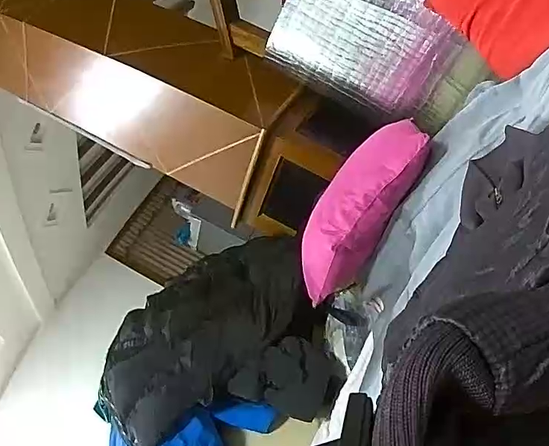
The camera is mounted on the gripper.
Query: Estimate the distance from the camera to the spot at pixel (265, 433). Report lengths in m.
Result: 0.93 m
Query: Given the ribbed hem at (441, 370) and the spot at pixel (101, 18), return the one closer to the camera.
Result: the ribbed hem at (441, 370)
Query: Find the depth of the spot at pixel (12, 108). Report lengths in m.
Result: 2.95 m
